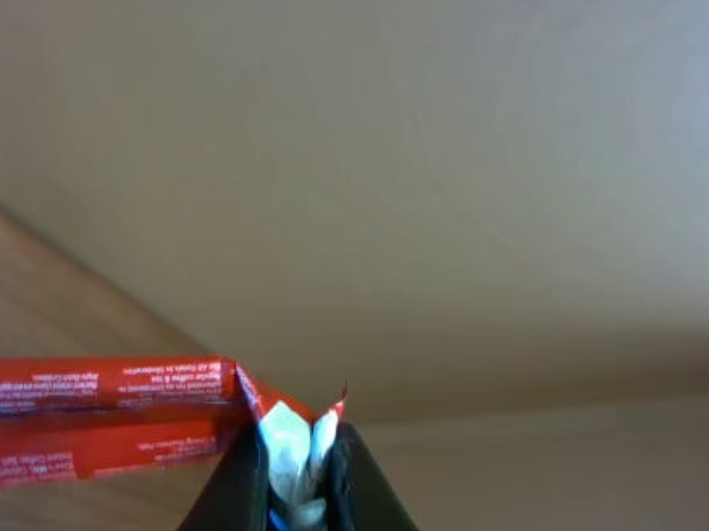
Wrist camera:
viewer distance to the spot at pixel (687,26): 19.3 centimetres.
est. distance the spot at pixel (167,45) to the spot at pixel (68,239): 16.3 centimetres.
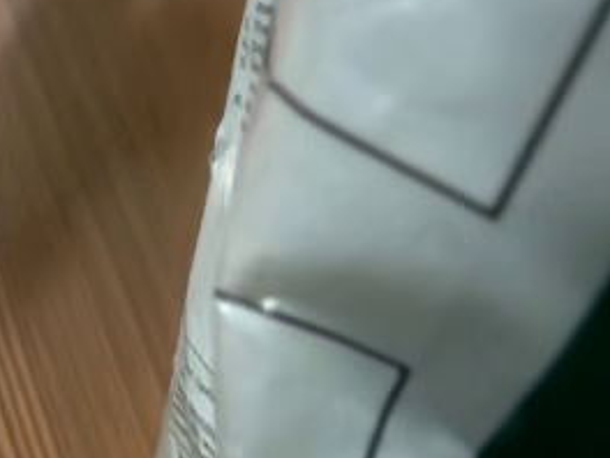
viewer distance to the spot at pixel (514,165): 5.2 centimetres.
est. distance the spot at pixel (389,422) to the spot at pixel (54,112): 30.3 centimetres.
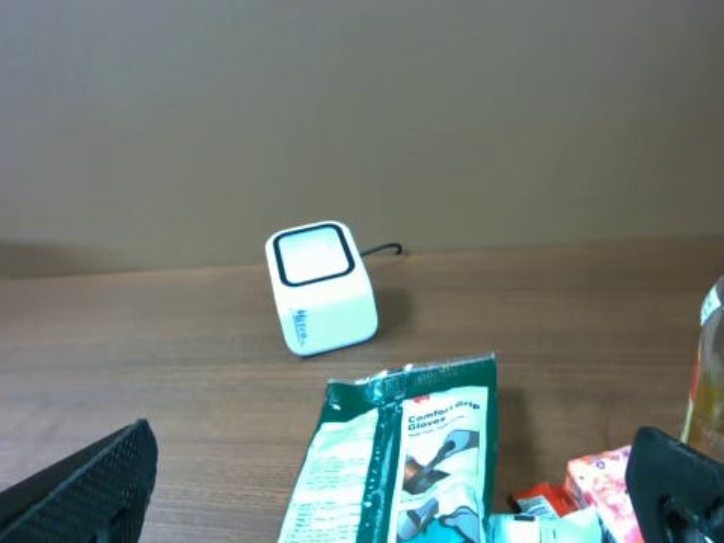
viewer distance to the spot at pixel (417,220): 62.6 centimetres.
est. distance the spot at pixel (219,240) to the spot at pixel (122,411): 31.2 centimetres.
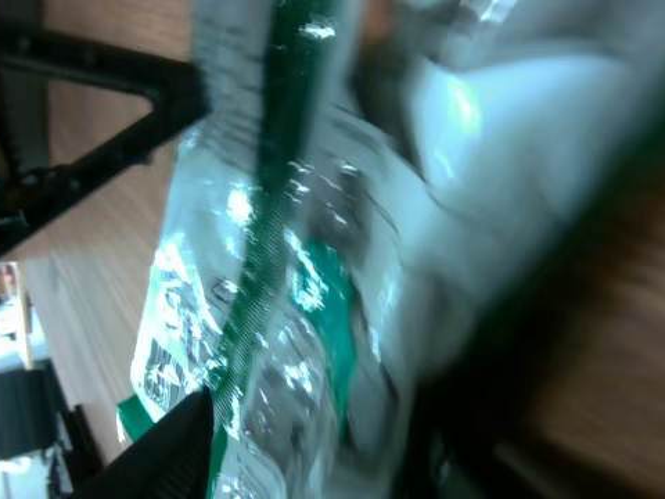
viewer distance to the spot at pixel (607,361): 6.7 centimetres.
est. distance the spot at pixel (128,351) to the spot at pixel (595,453): 25.2 centimetres.
